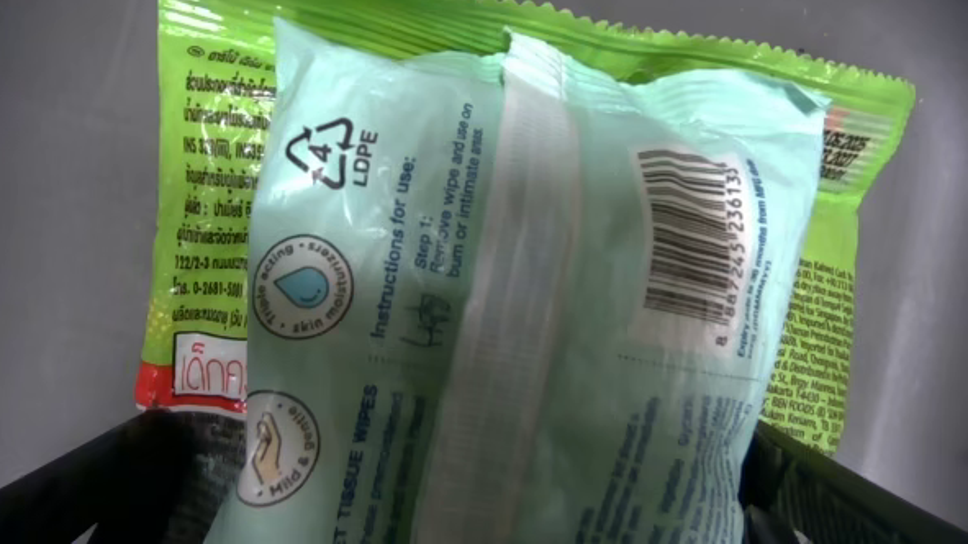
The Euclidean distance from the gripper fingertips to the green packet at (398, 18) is 7 centimetres.
